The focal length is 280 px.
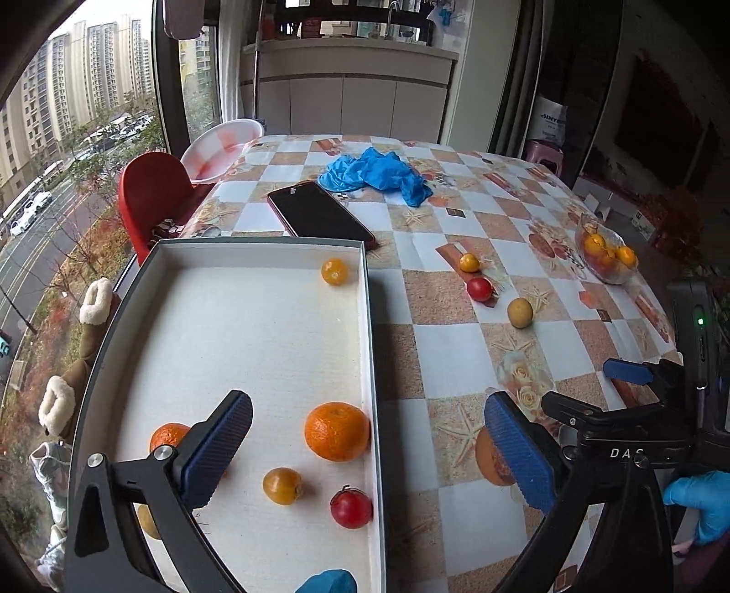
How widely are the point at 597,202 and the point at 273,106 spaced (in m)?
2.529

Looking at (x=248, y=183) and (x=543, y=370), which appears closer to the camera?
(x=543, y=370)

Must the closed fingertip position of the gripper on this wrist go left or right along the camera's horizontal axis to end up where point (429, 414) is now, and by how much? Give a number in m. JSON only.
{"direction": "right", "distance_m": 0.044}

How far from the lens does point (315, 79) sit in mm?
1091

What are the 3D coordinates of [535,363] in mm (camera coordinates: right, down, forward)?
(151, 46, 218)

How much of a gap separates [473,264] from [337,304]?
0.145 metres

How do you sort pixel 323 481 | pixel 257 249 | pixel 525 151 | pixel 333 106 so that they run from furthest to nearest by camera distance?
pixel 525 151 > pixel 333 106 > pixel 257 249 > pixel 323 481

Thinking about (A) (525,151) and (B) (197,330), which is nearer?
(B) (197,330)

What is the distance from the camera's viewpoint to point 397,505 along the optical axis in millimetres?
145

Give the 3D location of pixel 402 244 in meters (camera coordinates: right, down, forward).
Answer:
(0.038, -0.075, 0.302)

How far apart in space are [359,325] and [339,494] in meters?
0.131

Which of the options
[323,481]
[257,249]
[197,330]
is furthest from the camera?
[257,249]

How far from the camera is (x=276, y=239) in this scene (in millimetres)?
237

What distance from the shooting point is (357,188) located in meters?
0.374

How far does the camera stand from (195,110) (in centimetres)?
100.0

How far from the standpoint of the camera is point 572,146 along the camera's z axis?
1.514 meters

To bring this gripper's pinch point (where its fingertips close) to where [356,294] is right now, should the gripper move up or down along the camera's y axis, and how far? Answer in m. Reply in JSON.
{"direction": "up", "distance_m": 0.050}

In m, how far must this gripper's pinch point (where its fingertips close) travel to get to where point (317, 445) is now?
0.048

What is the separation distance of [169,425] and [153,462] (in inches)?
3.56

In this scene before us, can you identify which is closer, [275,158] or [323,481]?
[323,481]

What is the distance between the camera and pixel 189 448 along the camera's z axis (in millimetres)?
66

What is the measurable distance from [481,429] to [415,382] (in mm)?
61

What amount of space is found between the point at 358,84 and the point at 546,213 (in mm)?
1315

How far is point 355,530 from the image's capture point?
0.131 m

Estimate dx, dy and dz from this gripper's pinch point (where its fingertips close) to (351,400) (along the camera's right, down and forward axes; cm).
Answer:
(-1.1, 2.6, 5.7)

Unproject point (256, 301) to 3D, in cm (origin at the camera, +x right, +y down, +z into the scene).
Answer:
(-9.6, -1.0, 23.0)

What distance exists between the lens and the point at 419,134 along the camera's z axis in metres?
1.398
